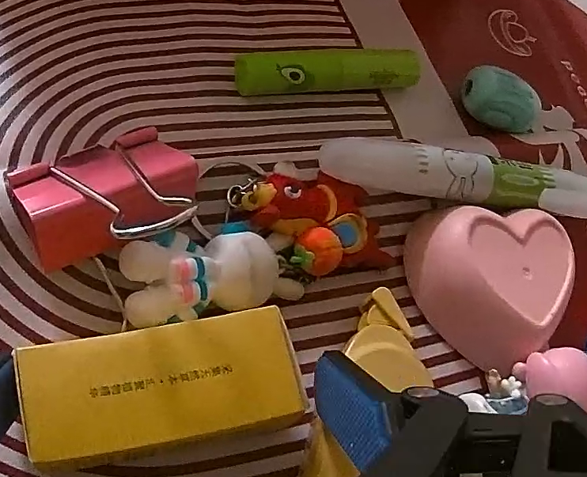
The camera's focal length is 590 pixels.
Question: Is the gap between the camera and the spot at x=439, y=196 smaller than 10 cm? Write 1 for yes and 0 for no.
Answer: 0

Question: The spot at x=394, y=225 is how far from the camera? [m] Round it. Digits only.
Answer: 0.21

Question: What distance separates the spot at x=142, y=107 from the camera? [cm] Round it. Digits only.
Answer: 21

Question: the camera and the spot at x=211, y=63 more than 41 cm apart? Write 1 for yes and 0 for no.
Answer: 0

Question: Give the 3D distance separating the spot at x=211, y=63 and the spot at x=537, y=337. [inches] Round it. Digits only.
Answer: 6

